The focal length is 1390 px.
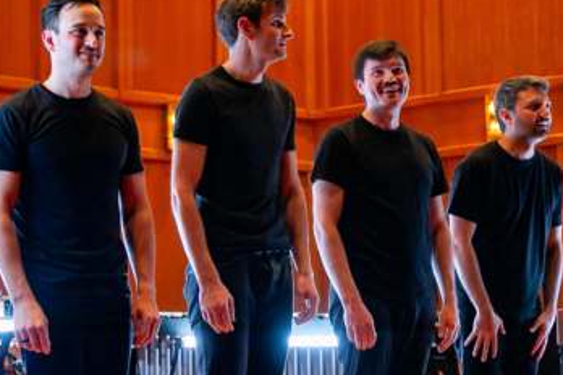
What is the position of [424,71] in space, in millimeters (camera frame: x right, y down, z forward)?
(1105, -892, 10818)

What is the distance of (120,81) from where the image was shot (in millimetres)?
10447

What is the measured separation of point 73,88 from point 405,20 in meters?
7.69

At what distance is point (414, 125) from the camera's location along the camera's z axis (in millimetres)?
10777

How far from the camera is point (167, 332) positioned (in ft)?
17.5

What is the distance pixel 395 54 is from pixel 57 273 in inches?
53.1

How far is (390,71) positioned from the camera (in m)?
4.24

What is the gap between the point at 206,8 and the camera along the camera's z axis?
11.0 m

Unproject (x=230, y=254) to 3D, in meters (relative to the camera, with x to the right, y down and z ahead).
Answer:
(-0.14, 0.19, 3.82)

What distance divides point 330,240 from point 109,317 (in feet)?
2.71

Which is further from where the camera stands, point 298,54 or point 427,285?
point 298,54

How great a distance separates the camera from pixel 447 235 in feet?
14.3

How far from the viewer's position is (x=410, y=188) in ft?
13.8

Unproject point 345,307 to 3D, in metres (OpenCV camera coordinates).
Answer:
(0.19, 0.35, 4.04)

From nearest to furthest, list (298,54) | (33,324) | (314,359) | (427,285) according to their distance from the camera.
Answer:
(33,324), (427,285), (314,359), (298,54)

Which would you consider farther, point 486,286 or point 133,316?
point 486,286

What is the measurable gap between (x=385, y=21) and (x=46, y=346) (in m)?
8.04

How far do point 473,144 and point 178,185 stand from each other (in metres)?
6.94

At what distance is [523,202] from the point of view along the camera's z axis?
4.61 m

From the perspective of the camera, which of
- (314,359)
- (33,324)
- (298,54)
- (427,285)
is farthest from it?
(298,54)

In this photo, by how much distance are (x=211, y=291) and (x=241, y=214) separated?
0.88 ft

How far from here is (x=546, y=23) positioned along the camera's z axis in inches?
405
